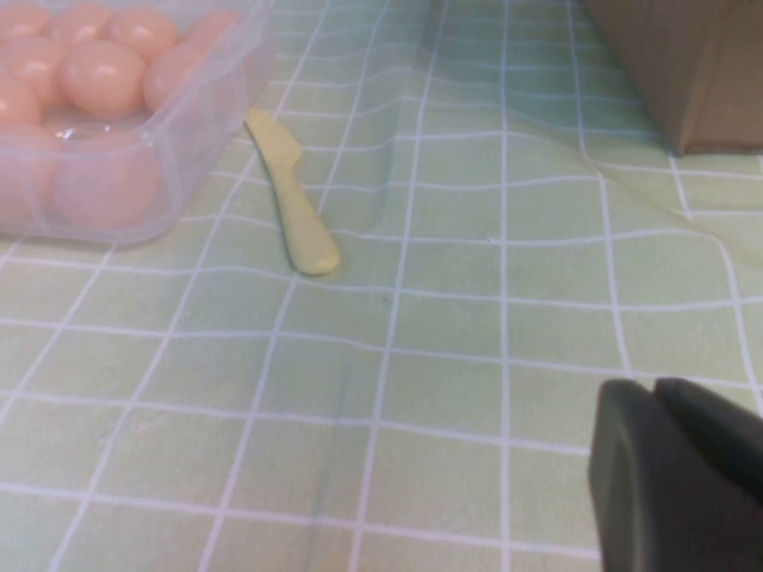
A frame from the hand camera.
> What's the grasp width for the egg at pixel (101, 72)? Roughly is fine.
approximately 0.05m
> Please give distance of the egg at pixel (101, 72) from the box at pixel (689, 56). Roughly is fine.
approximately 0.31m
